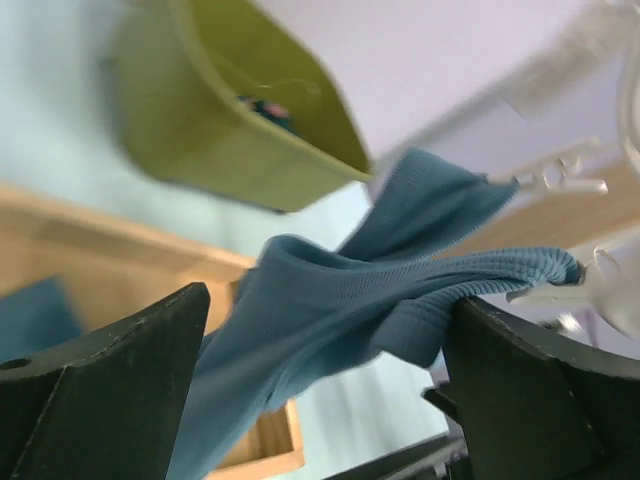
Query: quick check: the spot at column 244, row 217 or the spot at column 404, row 147 closer to cam?
Result: the spot at column 244, row 217
Query: is the spot at column 39, row 25 further away than 90 centimetres from cam
Result: no
Query: Tell me the distance from the viewpoint to the spot at column 139, row 462.
Result: around 9.6 centimetres
Query: Work out whether the spot at column 587, row 85 or the spot at column 227, row 201 is the more distant one.
Result: the spot at column 587, row 85
Query: Guess how far the spot at column 77, row 56 is from the lens.
Result: around 46.3 centimetres
